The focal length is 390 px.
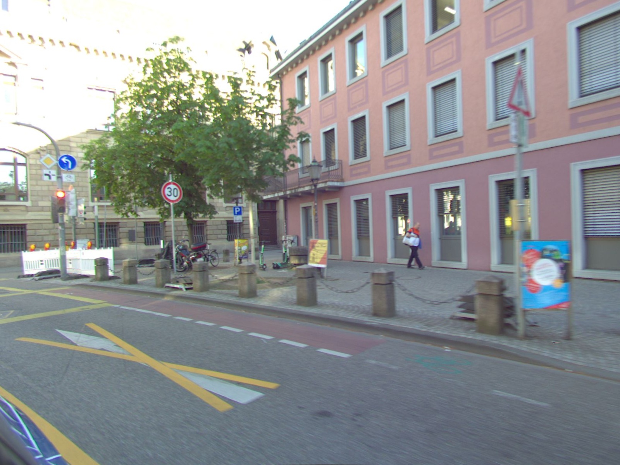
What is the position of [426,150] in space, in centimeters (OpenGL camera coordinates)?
(431, 295, -1401)

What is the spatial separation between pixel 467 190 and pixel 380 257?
500cm

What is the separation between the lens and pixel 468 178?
1253 cm

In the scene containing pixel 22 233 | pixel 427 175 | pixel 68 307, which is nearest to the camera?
pixel 68 307

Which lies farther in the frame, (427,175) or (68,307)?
(427,175)

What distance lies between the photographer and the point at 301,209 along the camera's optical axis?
71.6 feet

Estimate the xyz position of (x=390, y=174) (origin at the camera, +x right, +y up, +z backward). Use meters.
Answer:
(3.32, 2.28, -15.64)

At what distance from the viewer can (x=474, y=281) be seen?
34.6 ft

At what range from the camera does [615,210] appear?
919 cm

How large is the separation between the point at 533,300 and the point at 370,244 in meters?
12.1

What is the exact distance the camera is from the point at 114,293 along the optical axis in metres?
11.2

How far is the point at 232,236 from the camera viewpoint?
114ft

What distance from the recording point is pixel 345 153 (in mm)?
18300

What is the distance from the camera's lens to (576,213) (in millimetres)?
9801

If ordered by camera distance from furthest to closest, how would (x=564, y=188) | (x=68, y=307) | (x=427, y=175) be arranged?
(x=427, y=175) → (x=564, y=188) → (x=68, y=307)

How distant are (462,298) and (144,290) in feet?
27.3

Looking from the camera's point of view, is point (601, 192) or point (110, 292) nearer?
point (601, 192)

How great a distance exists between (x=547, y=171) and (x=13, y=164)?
101 ft

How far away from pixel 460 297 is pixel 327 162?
12.6 meters

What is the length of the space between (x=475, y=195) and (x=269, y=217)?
2606cm

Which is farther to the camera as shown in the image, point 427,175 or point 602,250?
point 427,175

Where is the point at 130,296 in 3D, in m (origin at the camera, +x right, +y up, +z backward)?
(-4.79, -1.66, -10.62)

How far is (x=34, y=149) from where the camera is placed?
26692 mm
